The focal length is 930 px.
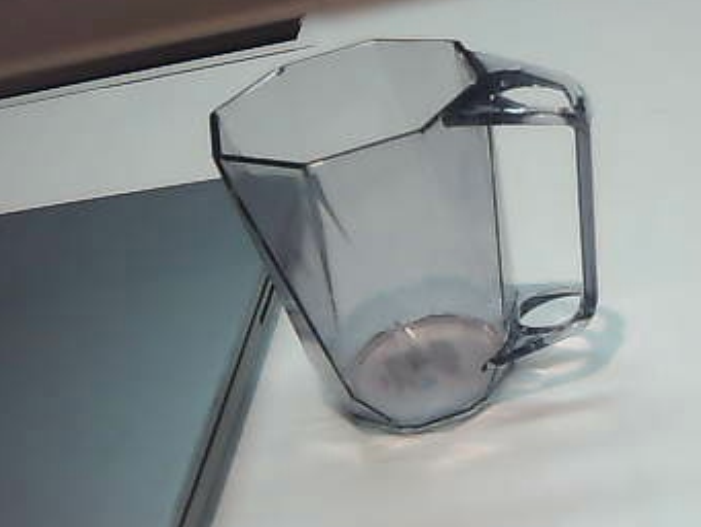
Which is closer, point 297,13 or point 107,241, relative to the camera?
point 107,241

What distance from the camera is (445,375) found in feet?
0.941

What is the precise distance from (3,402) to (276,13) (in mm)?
439

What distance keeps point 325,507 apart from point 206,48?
18.38 inches

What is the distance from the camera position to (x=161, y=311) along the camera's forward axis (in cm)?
36.3

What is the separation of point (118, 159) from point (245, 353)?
249mm

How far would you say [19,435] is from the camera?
32.3cm

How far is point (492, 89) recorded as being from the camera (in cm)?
25.8

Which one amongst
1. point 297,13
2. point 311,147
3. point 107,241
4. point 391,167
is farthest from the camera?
point 297,13

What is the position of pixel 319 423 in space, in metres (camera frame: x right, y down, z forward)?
(-0.011, 0.054, 0.315)

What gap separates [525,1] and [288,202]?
1.312ft

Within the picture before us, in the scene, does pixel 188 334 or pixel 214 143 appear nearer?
pixel 214 143

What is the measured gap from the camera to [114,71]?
695 millimetres

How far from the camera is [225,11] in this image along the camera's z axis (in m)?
0.733

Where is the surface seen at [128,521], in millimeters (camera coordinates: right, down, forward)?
(-64, 75, 274)

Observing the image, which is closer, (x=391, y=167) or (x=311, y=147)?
(x=391, y=167)

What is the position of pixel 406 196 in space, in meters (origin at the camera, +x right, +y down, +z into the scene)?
(0.015, -0.018, 0.250)

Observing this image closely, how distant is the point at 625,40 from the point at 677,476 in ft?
1.061

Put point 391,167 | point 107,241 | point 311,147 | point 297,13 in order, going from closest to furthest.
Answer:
1. point 391,167
2. point 311,147
3. point 107,241
4. point 297,13

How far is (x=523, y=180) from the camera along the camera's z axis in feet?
1.360

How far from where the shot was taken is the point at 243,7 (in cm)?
73.0

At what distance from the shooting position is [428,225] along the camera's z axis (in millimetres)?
257

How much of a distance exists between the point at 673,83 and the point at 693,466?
0.256 m
